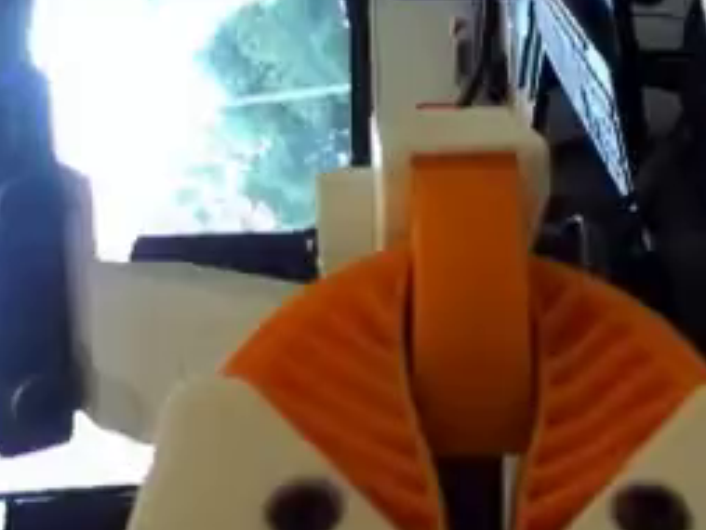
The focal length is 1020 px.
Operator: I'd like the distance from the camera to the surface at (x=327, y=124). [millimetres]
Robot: About 3027 millimetres
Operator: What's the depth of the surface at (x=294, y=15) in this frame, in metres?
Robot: About 3.144 metres
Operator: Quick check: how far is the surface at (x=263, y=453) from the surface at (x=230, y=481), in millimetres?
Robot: About 5 millimetres
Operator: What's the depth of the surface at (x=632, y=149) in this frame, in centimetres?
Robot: About 72.8 centimetres
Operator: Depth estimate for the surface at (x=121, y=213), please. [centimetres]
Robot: About 299.2 centimetres
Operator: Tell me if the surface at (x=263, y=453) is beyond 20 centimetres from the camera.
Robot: No
